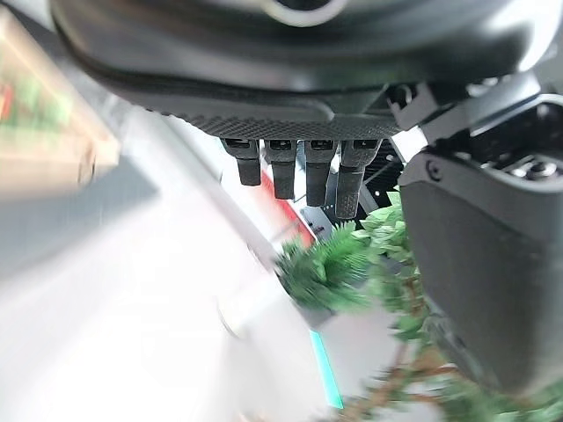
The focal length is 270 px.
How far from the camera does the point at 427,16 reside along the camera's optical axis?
0.044 m

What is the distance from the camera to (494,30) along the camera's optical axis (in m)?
0.040

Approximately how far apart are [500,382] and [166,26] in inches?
4.55

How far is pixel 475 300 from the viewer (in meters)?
0.066

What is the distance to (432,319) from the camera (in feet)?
0.295

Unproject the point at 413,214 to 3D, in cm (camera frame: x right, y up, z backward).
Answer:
(3.4, 0.2, -7.6)

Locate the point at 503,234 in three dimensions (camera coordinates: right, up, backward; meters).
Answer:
(0.041, -0.003, -0.053)

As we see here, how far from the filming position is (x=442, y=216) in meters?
0.065

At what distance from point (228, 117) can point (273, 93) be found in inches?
0.63

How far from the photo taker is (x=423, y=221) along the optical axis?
0.073 m

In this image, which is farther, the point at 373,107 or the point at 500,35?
the point at 373,107

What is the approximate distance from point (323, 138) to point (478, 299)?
0.215 feet

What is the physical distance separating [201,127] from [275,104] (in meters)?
0.027

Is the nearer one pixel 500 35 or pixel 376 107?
pixel 500 35

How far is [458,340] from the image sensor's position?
0.272 ft

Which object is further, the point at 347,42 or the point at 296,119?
the point at 296,119

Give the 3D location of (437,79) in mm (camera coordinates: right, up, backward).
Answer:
(27, 27, -51)

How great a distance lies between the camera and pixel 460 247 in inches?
2.49

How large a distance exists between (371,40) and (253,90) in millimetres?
26

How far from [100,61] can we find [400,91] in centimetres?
6.0

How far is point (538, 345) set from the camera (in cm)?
6.1
